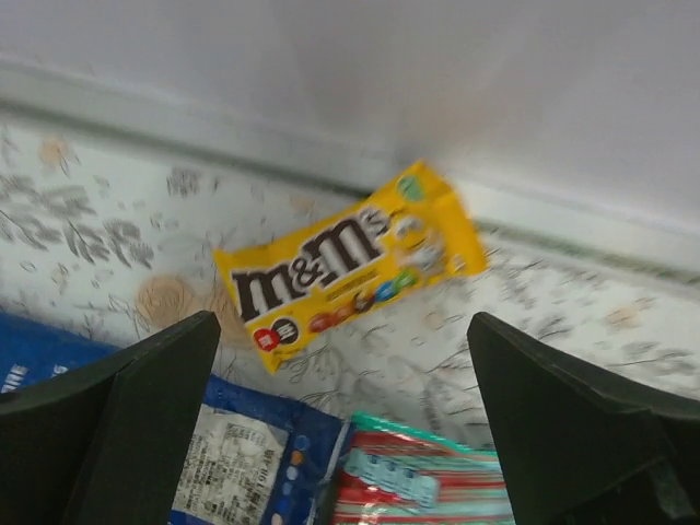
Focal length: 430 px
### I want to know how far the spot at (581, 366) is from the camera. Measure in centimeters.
9.5

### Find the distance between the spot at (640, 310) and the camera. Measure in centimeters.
21.8

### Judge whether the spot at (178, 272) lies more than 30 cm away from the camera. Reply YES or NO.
NO

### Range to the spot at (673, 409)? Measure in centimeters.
6.6

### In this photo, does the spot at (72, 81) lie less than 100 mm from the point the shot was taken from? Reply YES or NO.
NO

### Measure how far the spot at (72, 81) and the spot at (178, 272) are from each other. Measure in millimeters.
124

